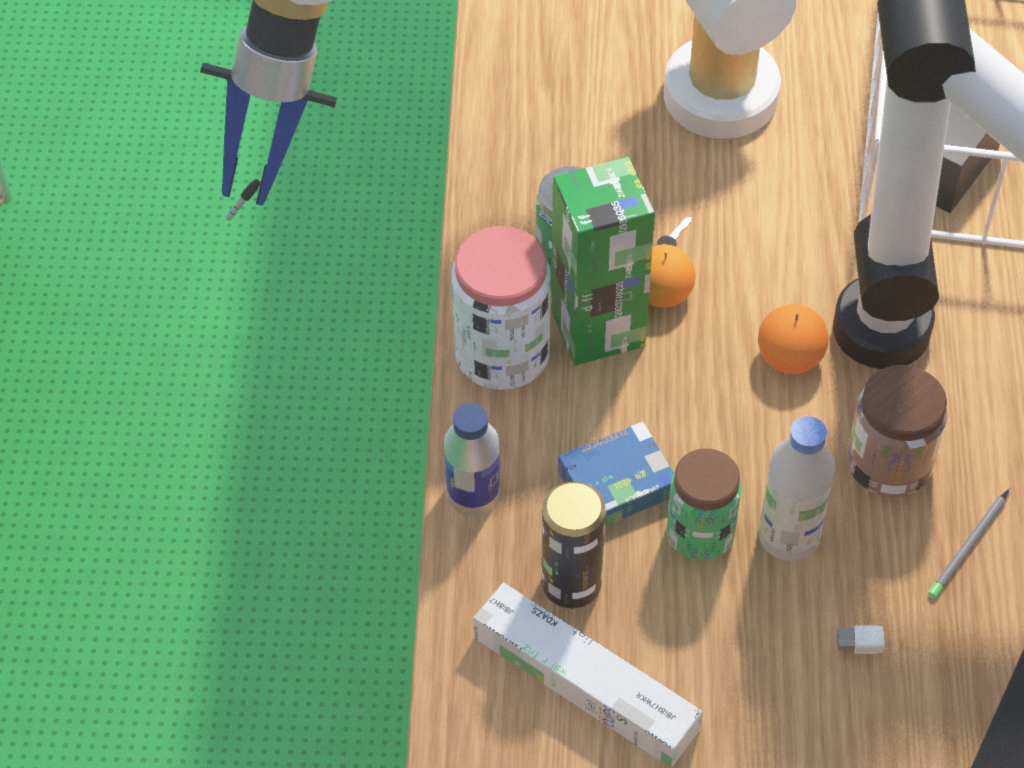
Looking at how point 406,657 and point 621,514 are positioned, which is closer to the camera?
point 621,514

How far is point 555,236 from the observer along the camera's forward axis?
6.646 feet

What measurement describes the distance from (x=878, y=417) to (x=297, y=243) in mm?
1335

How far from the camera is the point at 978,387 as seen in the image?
2.084 metres

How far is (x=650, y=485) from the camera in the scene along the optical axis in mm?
1994

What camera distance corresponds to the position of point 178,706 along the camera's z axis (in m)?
2.701

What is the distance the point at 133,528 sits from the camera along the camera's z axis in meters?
2.843

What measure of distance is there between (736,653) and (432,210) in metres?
1.330

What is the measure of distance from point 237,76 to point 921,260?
25.05 inches

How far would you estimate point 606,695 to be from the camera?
6.125 ft

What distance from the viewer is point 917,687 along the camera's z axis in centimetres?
191.0

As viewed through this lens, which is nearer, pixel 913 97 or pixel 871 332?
pixel 913 97

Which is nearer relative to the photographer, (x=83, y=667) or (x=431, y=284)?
(x=83, y=667)

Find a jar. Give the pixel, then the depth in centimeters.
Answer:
(501, 307), 198.0 centimeters

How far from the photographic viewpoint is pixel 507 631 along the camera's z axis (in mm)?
1901

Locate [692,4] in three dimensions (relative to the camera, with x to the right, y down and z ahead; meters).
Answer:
(0.174, -0.366, 2.148)

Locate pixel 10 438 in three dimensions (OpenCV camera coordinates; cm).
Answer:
(-65.8, 7.2, 292.2)

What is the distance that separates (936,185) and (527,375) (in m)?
0.417
